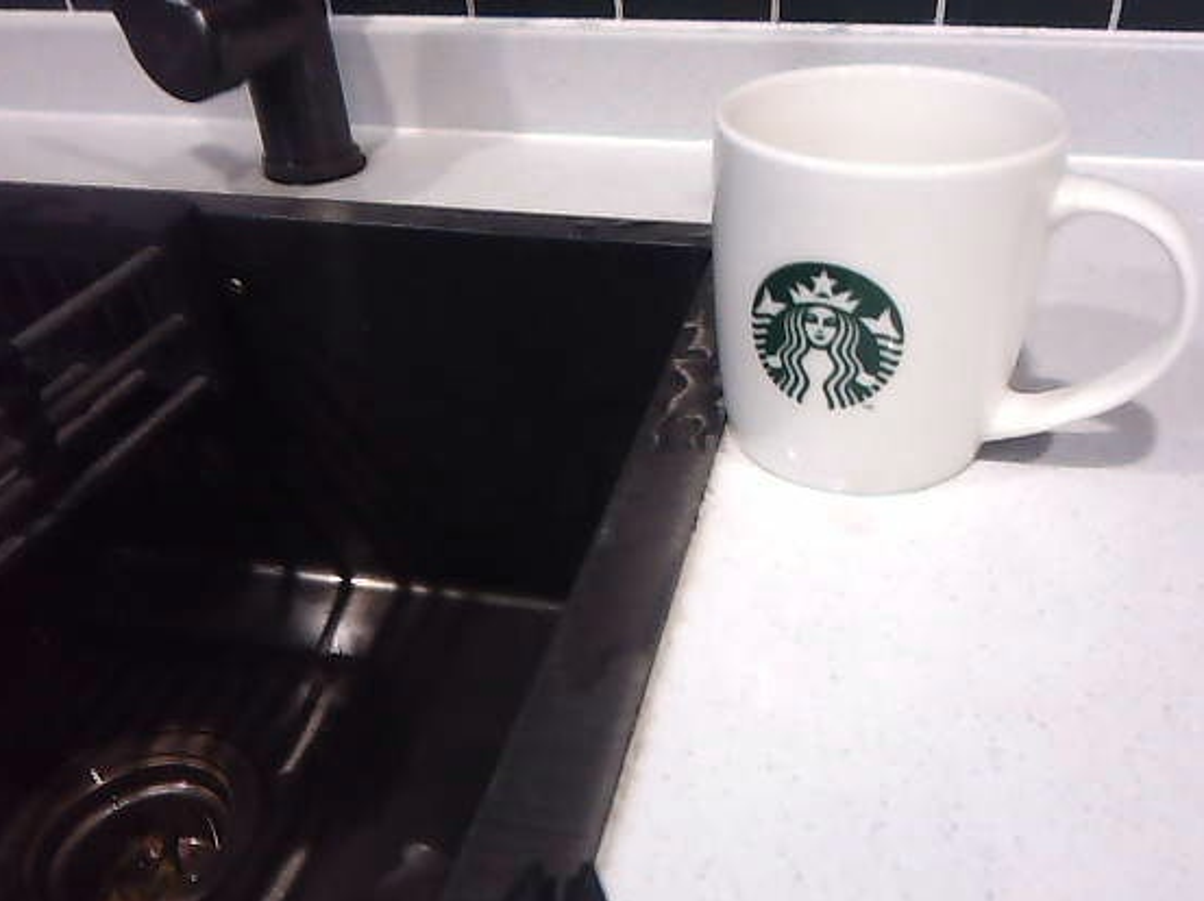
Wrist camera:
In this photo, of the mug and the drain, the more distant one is the drain.
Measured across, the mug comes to one hundred fourteen millimetres.
